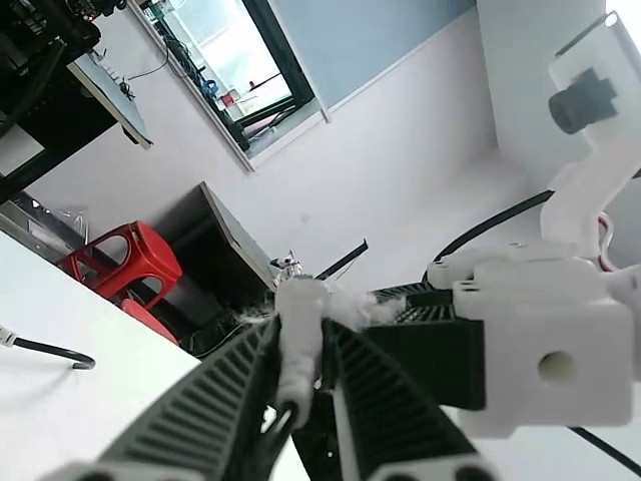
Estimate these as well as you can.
The white two-prong plug at <300, 315> from pixel <228, 110>, distance? Report lengths in centimetres. No need to be exact. Use a full sentence.

From the white two-prong plug at <300, 315> to pixel <228, 110> it is 220cm.

Compute the depth of pixel <150, 167> in camera coordinates. Report lengths in centimetres. No need to be exact. Use a full sentence.

The camera's distance to pixel <150, 167> comes out to 207cm.

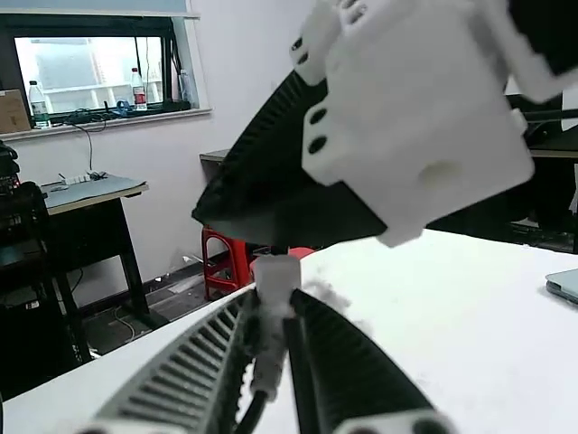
Pixel <40, 116> from the white two-prong plug at <273, 272>, distance? Report lengths in centimetres. No need to be exact. Use a full sentence.

From pixel <40, 116> to the white two-prong plug at <273, 272> it is 210cm.

Compute the depth of the white two-prong plug at <273, 272> in camera coordinates. Report lengths in centimetres. No need to be exact. Use a full sentence.

The camera's distance to the white two-prong plug at <273, 272> comes out to 13cm.

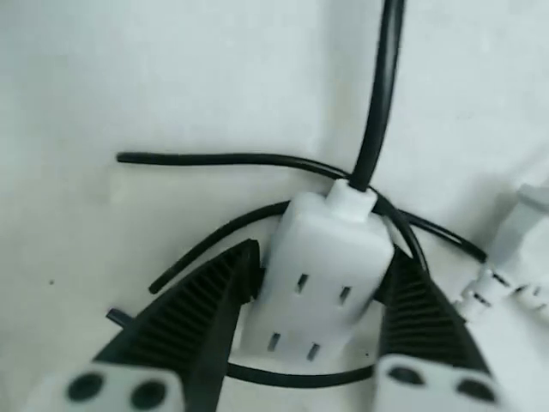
The white plug at <515, 257> from the white outlet block at <321, 279>, distance? Report lengths in centimetres. No need to be exact. Use a full sentence.

From the white plug at <515, 257> to the white outlet block at <321, 279> it is 6cm.

Compute the depth of the white outlet block at <321, 279> in camera coordinates. Report lengths in centimetres. No need to be exact. Use a full sentence.

The camera's distance to the white outlet block at <321, 279> comes out to 11cm.

